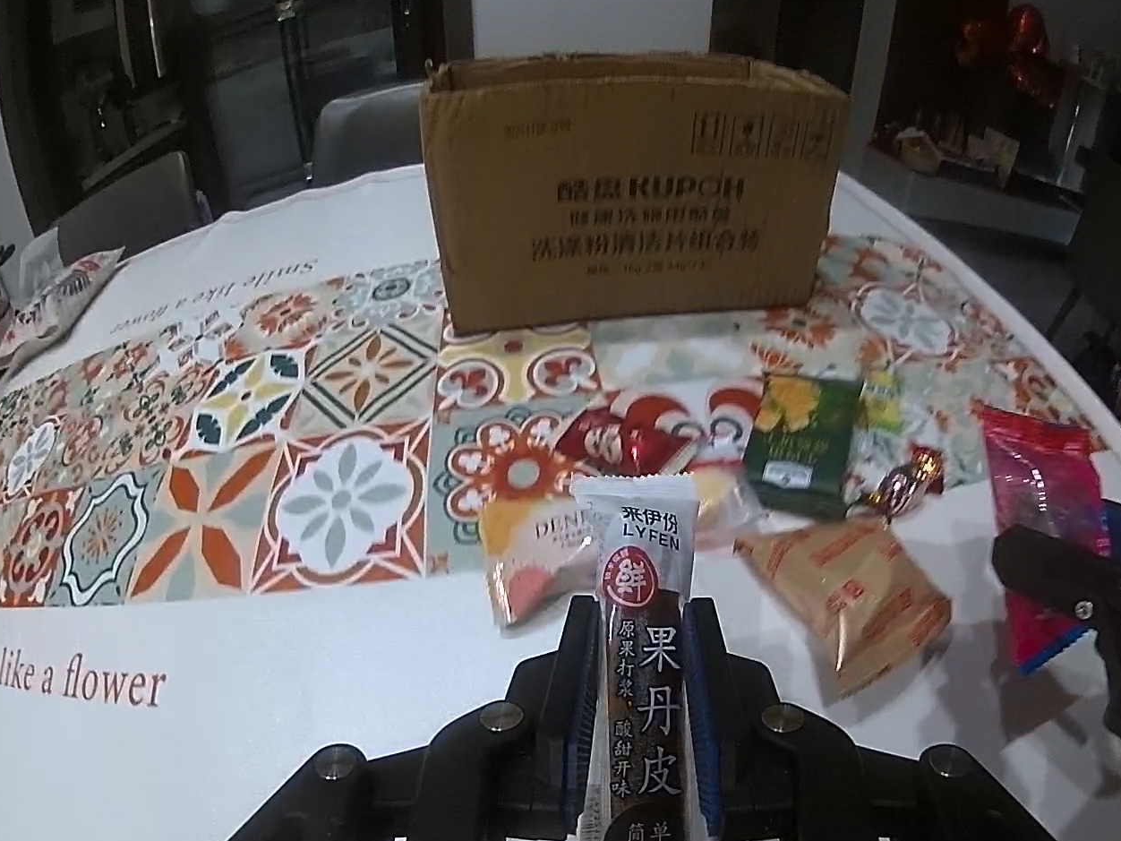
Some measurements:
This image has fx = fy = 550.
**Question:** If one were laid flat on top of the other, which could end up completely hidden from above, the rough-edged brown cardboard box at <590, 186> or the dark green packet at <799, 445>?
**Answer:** The dark green packet.

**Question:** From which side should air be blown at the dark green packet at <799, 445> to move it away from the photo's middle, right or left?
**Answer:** Left.

